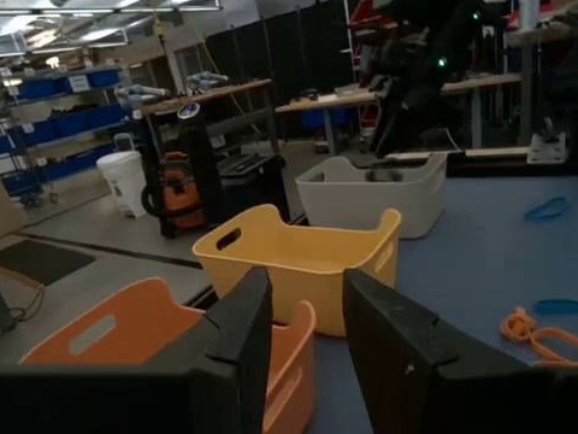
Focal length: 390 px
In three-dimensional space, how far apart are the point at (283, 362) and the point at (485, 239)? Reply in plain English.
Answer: Straight-line distance, the point at (283, 362) to the point at (485, 239): 31 cm.
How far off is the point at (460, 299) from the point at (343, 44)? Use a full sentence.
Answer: The actual distance between the point at (343, 44) and the point at (460, 299) is close to 382 cm.
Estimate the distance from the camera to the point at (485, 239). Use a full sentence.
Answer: The estimated depth of the point at (485, 239) from the camera is 48 cm.
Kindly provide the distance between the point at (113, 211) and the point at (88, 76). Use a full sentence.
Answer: The point at (88, 76) lies at a distance from the point at (113, 211) of about 187 cm.
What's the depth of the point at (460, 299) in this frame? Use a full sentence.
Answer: From the viewpoint of this photo, the point at (460, 299) is 38 cm away.
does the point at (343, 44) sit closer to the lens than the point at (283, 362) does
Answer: No
